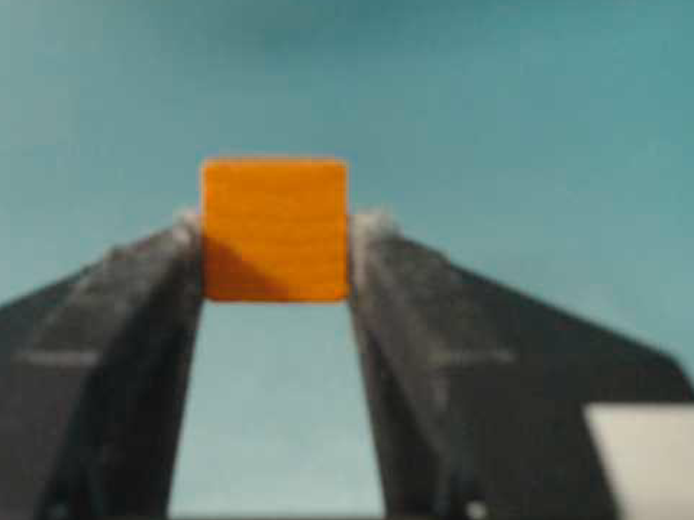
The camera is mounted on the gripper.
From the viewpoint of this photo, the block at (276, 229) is 15.2 centimeters away.
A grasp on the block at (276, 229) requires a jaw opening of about 2.4 centimeters.
